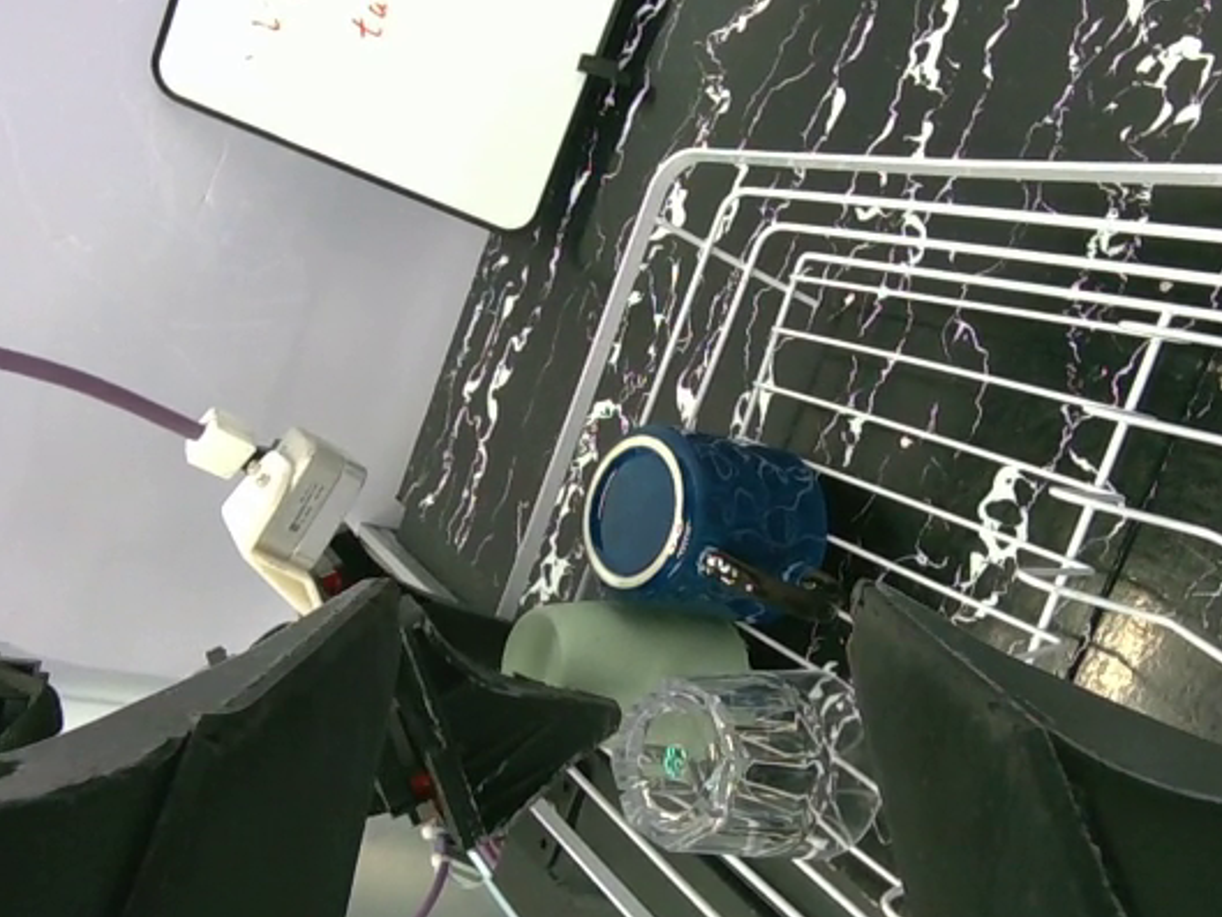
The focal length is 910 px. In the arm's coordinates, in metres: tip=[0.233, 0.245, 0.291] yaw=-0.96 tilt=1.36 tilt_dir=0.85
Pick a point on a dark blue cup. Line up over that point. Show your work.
Dark blue cup: pixel (703, 523)
Where the gripper would land: (1196, 729)
Gap right in the image: about -0.137 m
Gap up in the image: about 0.091 m
Image right, in the arm's axes = (cos(yaw), sin(yaw)) = (cos(-0.96), sin(-0.96)) = (0.574, -0.819)
Image up, in the arm's axes = (-sin(yaw), cos(yaw)) = (0.819, 0.574)
Move = gap right * image right + gap up * image up = -0.137 * (0.574, -0.819) + 0.091 * (0.819, 0.574) = (-0.004, 0.164) m
Goal = tip + move = (0.233, 0.245) + (-0.004, 0.164) = (0.229, 0.409) m
Length of the move = sqrt((-0.004)^2 + 0.164^2) = 0.164 m
Lined up to begin with (within 0.02 m)? 0.164 >= 0.02, so no
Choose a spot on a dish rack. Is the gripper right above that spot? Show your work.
Dish rack: pixel (858, 312)
Where the gripper would land: (1196, 729)
Gap right in the image: about -0.110 m
Gap up in the image: about 0.222 m
Image right, in the arm's axes = (cos(yaw), sin(yaw)) = (cos(-0.96), sin(-0.96)) = (0.574, -0.819)
Image up, in the arm's axes = (-sin(yaw), cos(yaw)) = (0.819, 0.574)
Move = gap right * image right + gap up * image up = -0.110 * (0.574, -0.819) + 0.222 * (0.819, 0.574) = (0.119, 0.218) m
Goal = tip + move = (0.233, 0.245) + (0.119, 0.218) = (0.352, 0.463) m
Length of the move = sqrt(0.119^2 + 0.218^2) = 0.248 m
Lined up (within 0.02 m)? 0.248 >= 0.02, so no
